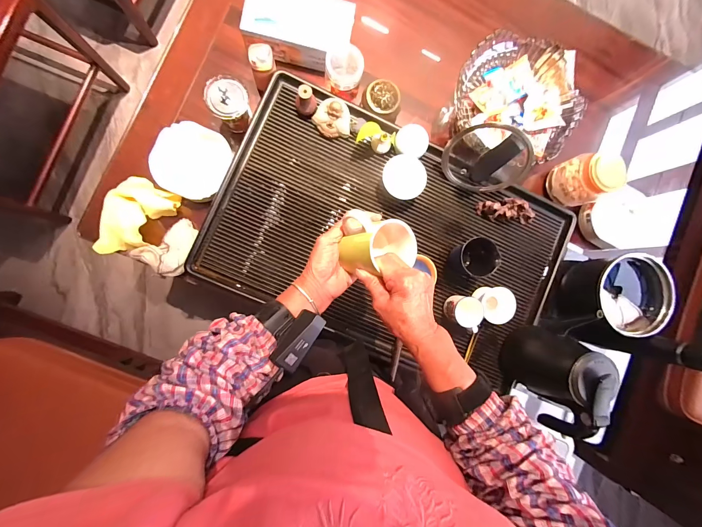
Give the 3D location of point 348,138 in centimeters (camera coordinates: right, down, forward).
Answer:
(-0.5, -27.6, 65.1)

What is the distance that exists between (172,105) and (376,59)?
0.49m

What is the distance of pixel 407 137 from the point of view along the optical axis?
64.0 cm

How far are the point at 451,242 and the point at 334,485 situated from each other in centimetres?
57.5

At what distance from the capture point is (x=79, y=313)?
1.08 m

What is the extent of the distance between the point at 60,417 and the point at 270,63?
1248 millimetres

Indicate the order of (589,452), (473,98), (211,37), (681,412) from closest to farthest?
1. (473,98)
2. (211,37)
3. (681,412)
4. (589,452)

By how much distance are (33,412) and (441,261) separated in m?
1.27

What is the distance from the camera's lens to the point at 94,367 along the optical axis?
39.81 inches

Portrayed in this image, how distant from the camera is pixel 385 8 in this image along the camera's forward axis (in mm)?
712

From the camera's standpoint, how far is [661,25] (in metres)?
1.34

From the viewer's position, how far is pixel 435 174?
2.186 feet

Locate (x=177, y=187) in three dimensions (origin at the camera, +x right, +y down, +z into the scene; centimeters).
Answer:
(-36.6, -16.0, 62.0)

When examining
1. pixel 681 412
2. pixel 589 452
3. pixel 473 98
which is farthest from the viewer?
pixel 589 452

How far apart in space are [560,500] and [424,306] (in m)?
0.21

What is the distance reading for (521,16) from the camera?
796mm

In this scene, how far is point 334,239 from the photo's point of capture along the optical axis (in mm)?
403

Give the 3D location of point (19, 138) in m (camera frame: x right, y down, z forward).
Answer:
(-1.307, -0.490, 1.161)

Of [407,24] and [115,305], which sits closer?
[407,24]

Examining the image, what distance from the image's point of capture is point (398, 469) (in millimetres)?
223

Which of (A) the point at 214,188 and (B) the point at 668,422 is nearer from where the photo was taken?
(A) the point at 214,188

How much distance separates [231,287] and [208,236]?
11.9cm

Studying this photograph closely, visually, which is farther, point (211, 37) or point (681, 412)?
point (681, 412)
